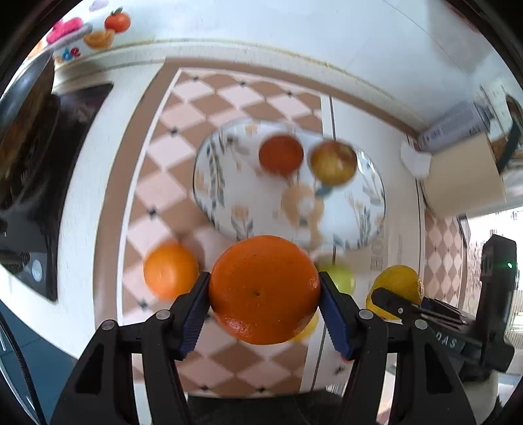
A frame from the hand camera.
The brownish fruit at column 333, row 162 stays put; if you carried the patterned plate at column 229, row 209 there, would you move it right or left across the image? right
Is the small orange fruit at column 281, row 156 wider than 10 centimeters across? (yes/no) no
